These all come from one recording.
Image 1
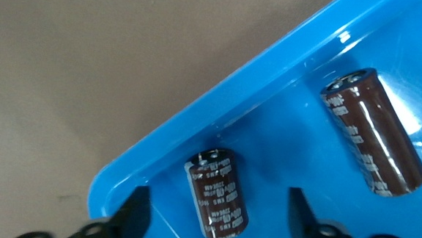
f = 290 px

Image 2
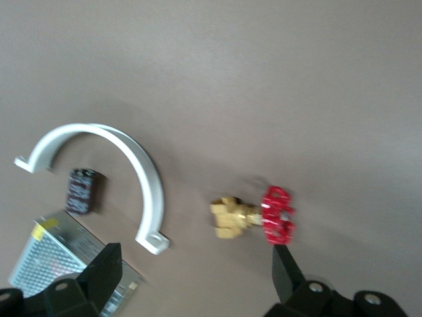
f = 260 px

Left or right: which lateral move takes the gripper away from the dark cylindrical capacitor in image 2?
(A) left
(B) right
B
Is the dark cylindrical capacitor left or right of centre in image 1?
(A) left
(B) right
B
